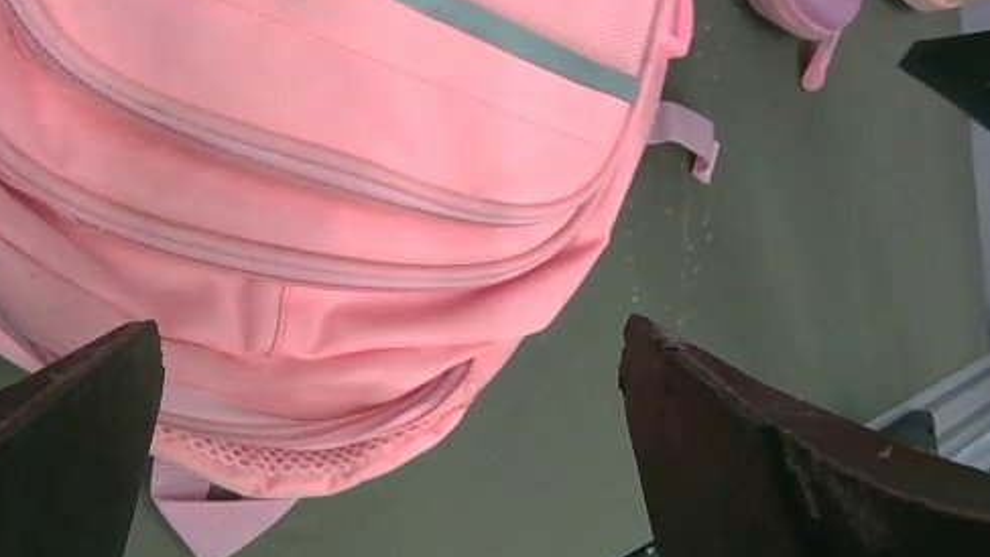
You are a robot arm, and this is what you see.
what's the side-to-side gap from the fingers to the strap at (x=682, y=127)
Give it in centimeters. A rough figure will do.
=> It's 16 centimeters to the right.
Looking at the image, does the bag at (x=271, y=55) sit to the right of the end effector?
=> no
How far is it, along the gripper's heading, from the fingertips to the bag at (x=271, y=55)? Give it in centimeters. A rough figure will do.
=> About 9 centimeters along the axis.
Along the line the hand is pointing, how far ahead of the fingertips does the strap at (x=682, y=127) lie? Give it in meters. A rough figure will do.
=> 0.24 meters from the fingertips.
